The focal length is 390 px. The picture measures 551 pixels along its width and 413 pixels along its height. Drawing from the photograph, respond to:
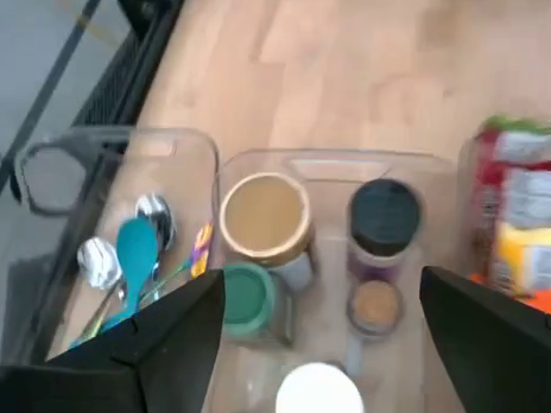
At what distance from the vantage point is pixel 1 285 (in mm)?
371

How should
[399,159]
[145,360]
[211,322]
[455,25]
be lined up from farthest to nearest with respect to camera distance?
[455,25], [399,159], [211,322], [145,360]

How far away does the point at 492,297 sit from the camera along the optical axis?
0.082m

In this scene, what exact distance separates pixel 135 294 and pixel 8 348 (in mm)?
121

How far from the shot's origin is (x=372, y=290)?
0.855 ft

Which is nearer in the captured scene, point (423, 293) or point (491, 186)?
point (423, 293)

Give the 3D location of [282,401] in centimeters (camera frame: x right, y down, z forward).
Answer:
(0.3, 10.1, 19.7)

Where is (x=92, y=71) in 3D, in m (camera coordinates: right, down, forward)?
(-0.804, -0.591, 1.703)

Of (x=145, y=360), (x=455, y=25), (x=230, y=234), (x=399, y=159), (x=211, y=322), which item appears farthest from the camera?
(x=455, y=25)

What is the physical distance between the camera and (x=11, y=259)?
1.253 ft

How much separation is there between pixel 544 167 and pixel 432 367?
16.5 centimetres

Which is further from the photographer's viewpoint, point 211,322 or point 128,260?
point 128,260

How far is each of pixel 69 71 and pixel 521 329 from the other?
2.014 m

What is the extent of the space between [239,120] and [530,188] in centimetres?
28.4

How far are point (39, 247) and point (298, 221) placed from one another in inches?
10.99

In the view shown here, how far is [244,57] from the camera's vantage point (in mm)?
456

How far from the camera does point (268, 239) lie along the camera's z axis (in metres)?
0.232

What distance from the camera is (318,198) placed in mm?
365

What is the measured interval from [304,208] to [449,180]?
18.3 cm

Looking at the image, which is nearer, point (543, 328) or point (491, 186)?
point (543, 328)

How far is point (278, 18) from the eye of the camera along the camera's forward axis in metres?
0.474

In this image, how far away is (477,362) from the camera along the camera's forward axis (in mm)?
79

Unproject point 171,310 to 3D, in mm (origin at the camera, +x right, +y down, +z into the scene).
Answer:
(-21, 21, 78)
